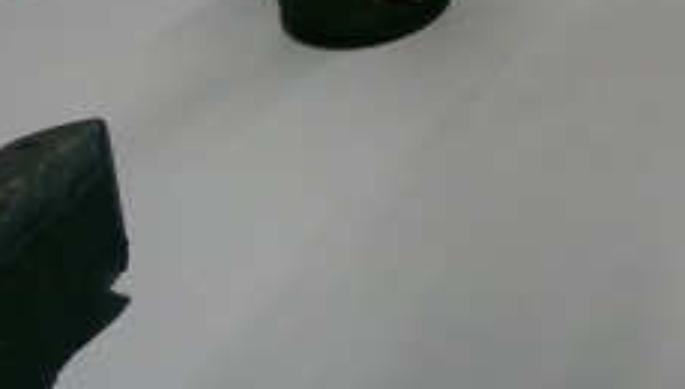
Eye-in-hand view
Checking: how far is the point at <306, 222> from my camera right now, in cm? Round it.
21 centimeters
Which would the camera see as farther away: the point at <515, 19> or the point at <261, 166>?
the point at <515, 19>
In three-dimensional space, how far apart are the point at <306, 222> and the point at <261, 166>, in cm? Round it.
4 centimeters
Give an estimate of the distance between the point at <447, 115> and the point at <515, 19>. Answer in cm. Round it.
7 centimeters
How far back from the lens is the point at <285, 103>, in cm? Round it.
26 centimeters
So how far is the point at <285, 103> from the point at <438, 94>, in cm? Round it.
6 centimeters
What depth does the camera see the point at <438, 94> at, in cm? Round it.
25 centimeters
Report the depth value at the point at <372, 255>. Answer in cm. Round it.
19 centimeters
